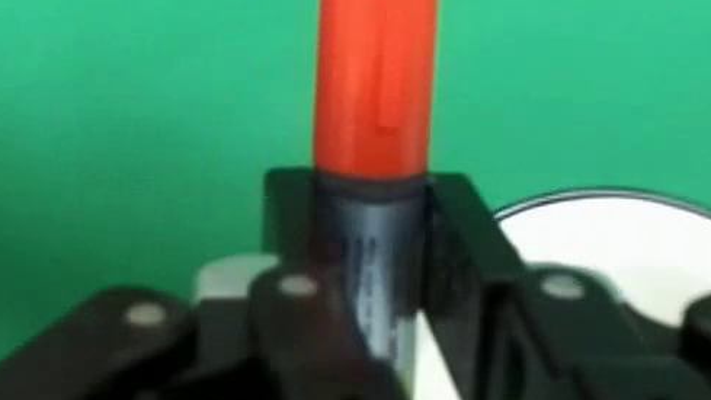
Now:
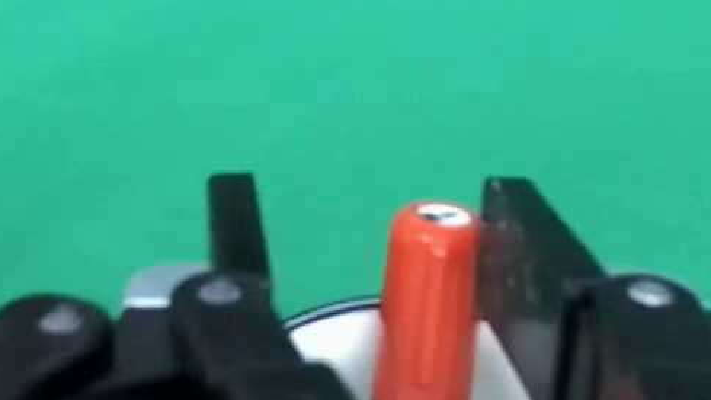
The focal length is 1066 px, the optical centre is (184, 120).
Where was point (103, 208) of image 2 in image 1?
[310, 85]
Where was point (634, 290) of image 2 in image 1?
on the gripper
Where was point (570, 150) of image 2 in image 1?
out of view
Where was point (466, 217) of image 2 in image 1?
moved
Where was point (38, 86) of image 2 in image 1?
out of view
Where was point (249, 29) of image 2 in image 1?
out of view
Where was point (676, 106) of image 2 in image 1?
out of view
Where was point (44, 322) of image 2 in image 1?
on the gripper
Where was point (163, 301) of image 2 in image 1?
on the gripper
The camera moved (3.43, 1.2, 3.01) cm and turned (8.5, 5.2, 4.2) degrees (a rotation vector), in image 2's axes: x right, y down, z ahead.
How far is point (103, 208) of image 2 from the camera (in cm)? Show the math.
Match in image 1: (310, 85)
Lens distortion: small
Corrected for the turn = (310, 85) rotated by (-8.5, -5.2, -4.2) degrees = (216, 238)
Parallax in x = 216 − 103 = 113 px
Pixels from centre = 216 − 184 = 32 px
Depth = (focal length × move right − pixels from centre × move ahead) / parallax = (1066 × 3.43 − 32 × 3.01) / 113 = (3656.38 − 96.32) / 113 = 3560.06 / 113 = 31.5 cm
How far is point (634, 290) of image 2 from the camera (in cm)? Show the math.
Match in image 1: it moves with the camera, so can't triangulate
Depth ≈ 12.7 cm
